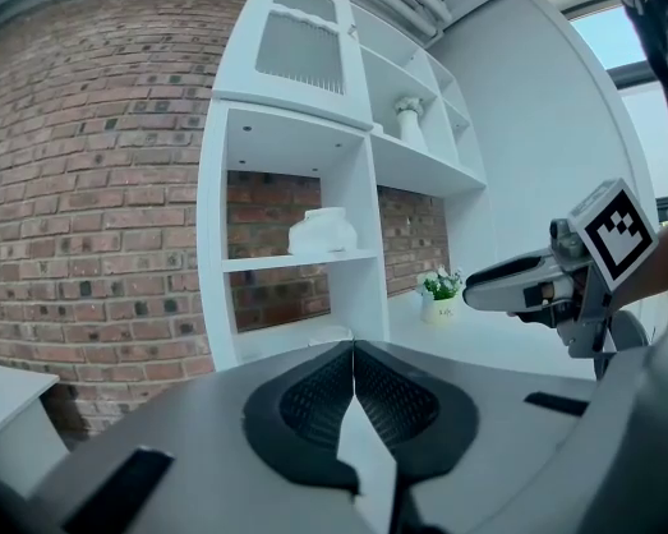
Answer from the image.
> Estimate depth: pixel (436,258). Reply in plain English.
Around 96.3 cm.
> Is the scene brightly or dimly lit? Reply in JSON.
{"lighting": "bright"}
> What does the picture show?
A wide-angle view past a black gripper shows a white shelving unit with vases and a small potted plant against a brick wall, with another gripper device bearing a black-and-white marker on the right.
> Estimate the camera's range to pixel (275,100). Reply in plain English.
Roughly 24.0 cm from the viewpoint.
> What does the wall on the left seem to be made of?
It seems to be made of reddish-brown bricks.
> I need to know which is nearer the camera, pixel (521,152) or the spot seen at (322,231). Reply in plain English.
The spot seen at (322,231).
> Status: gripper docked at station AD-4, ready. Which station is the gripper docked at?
Station AD-4
